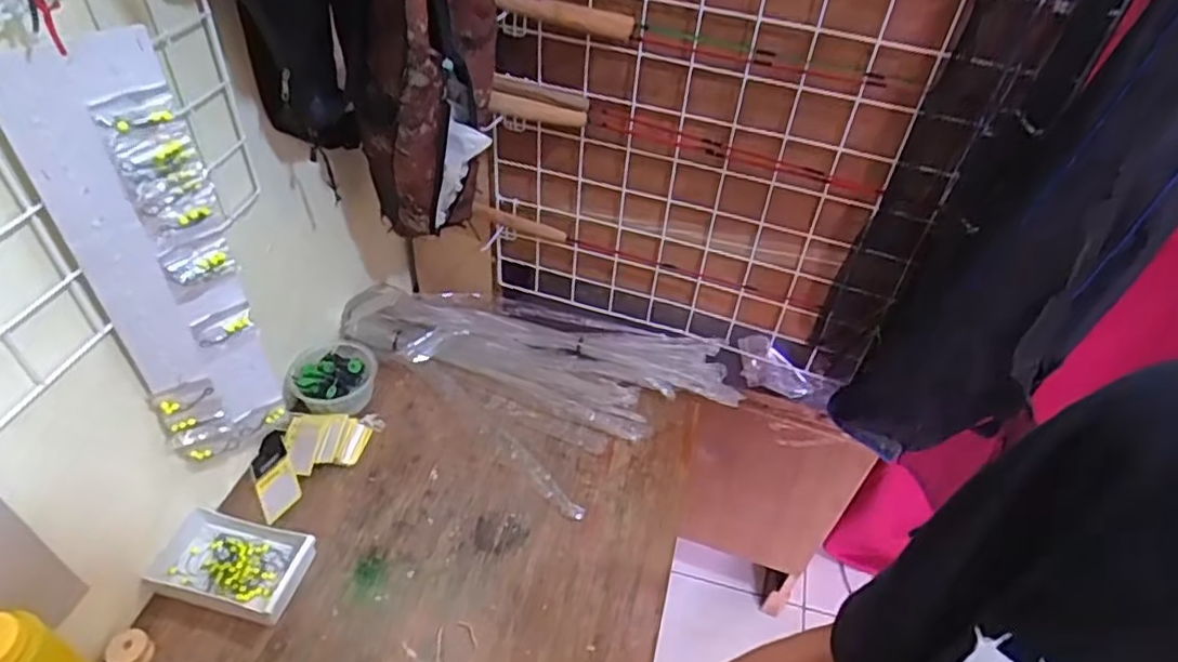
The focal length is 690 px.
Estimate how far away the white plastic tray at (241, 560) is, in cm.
70.5
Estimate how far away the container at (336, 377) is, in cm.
85.4
